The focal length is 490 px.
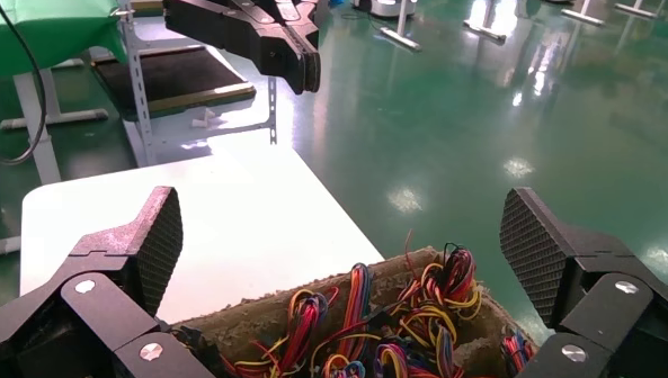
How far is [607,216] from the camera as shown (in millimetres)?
2117

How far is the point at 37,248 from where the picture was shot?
83.6cm

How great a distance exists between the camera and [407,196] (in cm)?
218.8

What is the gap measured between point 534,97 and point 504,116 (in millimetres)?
362

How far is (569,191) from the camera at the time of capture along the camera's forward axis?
224.6 cm

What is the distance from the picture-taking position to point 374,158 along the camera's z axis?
7.991ft

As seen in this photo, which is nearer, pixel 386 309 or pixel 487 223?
pixel 386 309

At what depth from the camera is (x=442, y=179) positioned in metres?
2.30

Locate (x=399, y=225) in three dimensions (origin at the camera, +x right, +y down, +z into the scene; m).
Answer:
(0.262, 0.148, 2.026)

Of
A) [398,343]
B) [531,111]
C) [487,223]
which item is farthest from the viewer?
[531,111]

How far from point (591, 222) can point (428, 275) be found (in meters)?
1.90

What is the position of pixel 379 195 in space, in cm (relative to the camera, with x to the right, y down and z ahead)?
(19.5, 2.6, 218.3)

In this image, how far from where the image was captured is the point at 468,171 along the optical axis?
7.708 ft

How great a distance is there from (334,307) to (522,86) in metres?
3.08

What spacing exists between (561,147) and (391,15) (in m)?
2.38

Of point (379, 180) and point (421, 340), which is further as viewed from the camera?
point (379, 180)

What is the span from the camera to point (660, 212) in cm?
214.4
